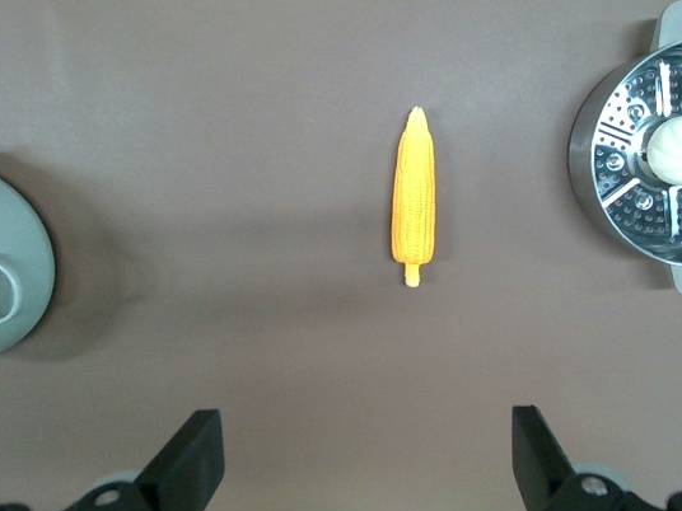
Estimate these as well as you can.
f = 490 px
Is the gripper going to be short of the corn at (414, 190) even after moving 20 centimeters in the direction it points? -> Yes.
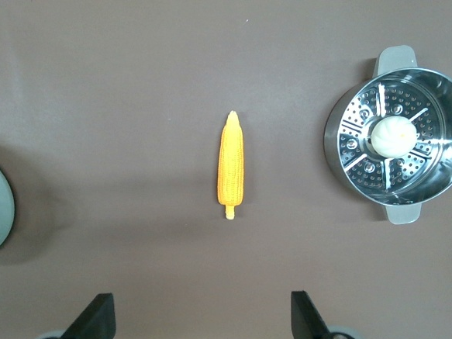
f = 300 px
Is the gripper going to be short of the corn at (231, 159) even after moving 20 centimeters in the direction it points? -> Yes.
